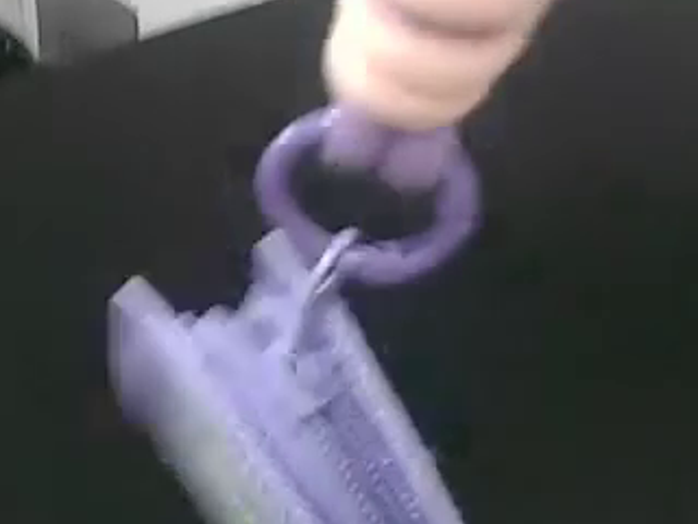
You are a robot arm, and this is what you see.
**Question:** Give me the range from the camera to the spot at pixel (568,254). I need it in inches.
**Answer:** The camera is 16.4 in from the spot at pixel (568,254).

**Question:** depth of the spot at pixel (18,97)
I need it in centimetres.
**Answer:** It's 45.9 cm away.

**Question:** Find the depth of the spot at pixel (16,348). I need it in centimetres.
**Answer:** The spot at pixel (16,348) sits about 35.7 cm away.

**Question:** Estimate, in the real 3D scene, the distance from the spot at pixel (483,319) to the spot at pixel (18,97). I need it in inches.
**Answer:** About 9.5 in apart.

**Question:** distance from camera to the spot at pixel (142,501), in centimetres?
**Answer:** Its depth is about 32.0 cm.

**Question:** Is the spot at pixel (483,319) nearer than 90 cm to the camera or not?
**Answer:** Yes.

